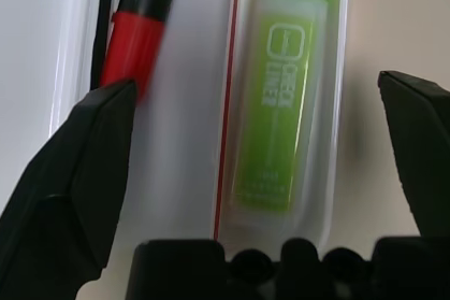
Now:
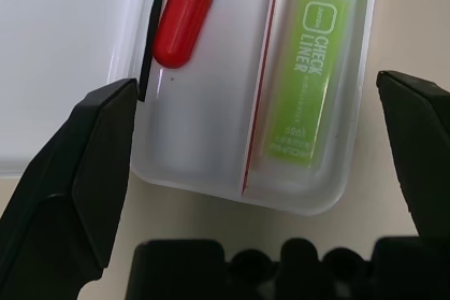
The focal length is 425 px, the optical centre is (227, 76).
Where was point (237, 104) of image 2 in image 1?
[201, 144]
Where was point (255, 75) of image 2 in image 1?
[218, 110]
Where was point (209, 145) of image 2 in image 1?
[173, 193]
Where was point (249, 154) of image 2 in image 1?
[218, 201]
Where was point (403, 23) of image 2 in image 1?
[380, 37]
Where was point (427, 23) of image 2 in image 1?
[407, 35]
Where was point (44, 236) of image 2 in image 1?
on the gripper
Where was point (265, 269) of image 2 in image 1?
on the gripper
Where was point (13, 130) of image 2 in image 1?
out of view
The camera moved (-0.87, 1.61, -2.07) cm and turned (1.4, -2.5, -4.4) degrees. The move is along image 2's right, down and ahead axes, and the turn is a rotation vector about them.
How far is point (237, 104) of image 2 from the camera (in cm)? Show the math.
Match in image 1: (201, 144)
Lens distortion: small
Corrected for the turn = (201, 144) rotated by (-1.4, 2.5, 4.4) degrees = (214, 153)
Disparity in y = 153 - 104 = 49 px
Pixels from centre = 153 - 76 = 77 px
Depth = (focal length * move down - pixels from centre * move ahead) / disparity = (425 * 1.61 - 77 * (-2.07)) / 49 = (684.25 - (-159.39)) / 49 = 843.64 / 49 = 17.2 cm
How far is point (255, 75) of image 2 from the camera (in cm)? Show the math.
Match in image 1: (218, 110)
Lens distortion: small
Corrected for the turn = (218, 110) rotated by (-1.4, 2.5, 4.4) degrees = (234, 120)
Disparity in y = 120 - 75 = 45 px
Pixels from centre = 120 - 76 = 44 px
Depth = (focal length * move down - pixels from centre * move ahead) / disparity = (425 * 1.61 - 44 * (-2.07)) / 45 = (684.25 - (-91.08)) / 45 = 775.33 / 45 = 17.2 cm
